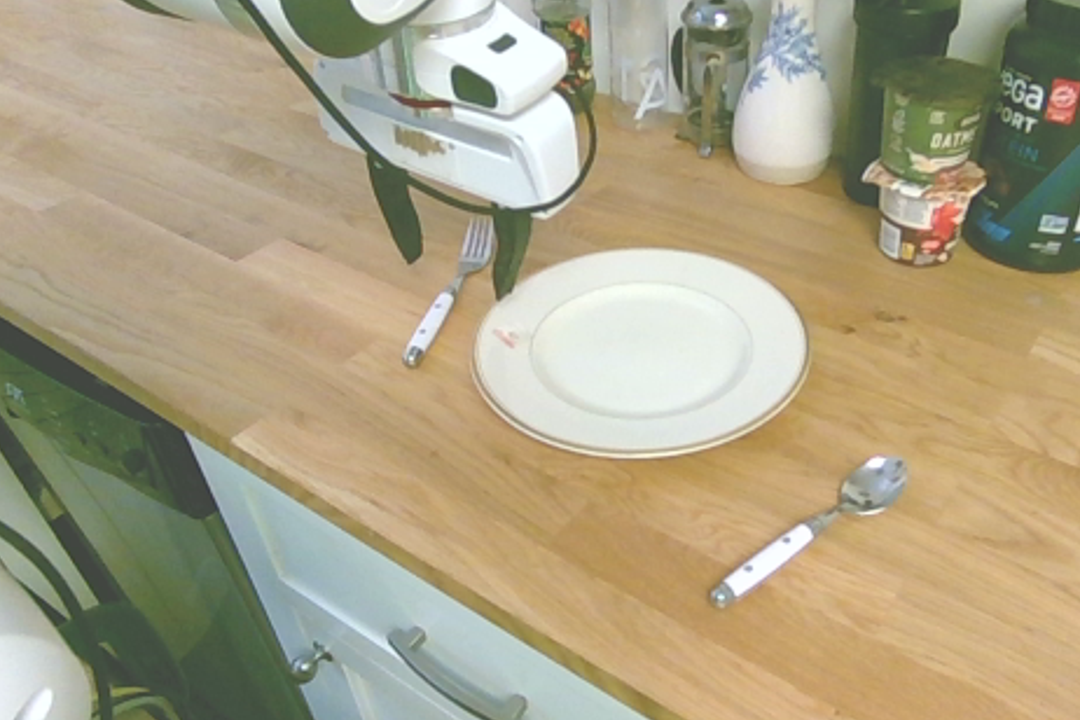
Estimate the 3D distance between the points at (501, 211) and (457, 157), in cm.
4.7
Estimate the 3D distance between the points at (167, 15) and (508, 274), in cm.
27.0
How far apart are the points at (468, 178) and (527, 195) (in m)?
0.047
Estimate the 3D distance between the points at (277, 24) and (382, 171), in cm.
22.2
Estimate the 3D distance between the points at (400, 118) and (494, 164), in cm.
7.6
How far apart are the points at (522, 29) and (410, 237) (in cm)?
20.3
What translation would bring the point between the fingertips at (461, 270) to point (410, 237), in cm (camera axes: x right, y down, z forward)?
-3.8, -2.5, -0.6
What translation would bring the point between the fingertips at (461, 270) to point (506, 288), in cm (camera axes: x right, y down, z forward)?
3.9, 1.6, -2.6
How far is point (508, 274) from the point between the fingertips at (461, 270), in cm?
5.5
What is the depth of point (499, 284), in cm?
68.8
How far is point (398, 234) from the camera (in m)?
0.710
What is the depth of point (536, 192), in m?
0.601
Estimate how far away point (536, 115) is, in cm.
57.1
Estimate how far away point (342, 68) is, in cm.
61.8
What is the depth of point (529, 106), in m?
0.571
